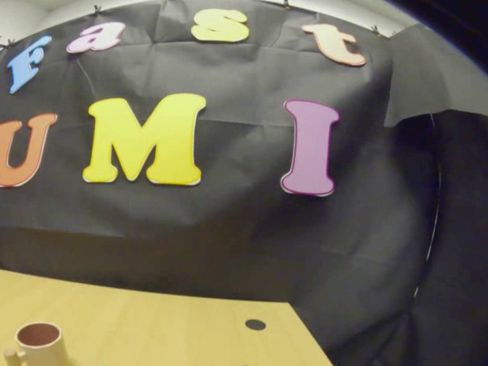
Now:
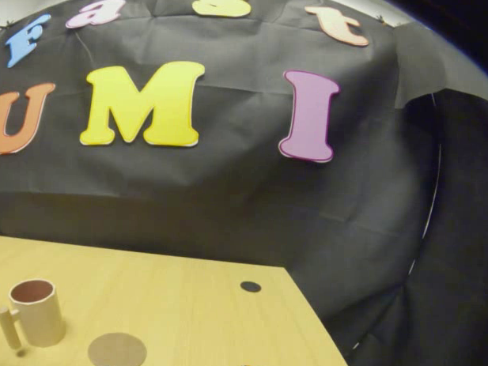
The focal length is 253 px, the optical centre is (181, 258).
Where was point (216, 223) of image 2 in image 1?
[220, 261]
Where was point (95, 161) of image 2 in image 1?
[98, 199]
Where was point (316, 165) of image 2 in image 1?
[318, 199]
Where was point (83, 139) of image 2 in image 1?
[86, 176]
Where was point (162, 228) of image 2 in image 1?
[166, 266]
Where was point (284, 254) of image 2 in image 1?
[288, 291]
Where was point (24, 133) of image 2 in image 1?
[27, 166]
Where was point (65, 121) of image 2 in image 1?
[68, 155]
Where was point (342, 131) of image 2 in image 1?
[343, 161]
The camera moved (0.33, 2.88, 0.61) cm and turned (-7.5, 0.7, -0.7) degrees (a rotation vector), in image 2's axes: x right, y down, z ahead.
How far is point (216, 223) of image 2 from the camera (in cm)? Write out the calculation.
Match in image 1: (220, 261)
Lens distortion: too large to triangulate
Depth by eye ≈ 69.0 cm
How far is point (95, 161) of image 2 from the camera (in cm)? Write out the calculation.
Match in image 1: (98, 199)
Lens distortion: too large to triangulate
Depth by eye ≈ 62.8 cm
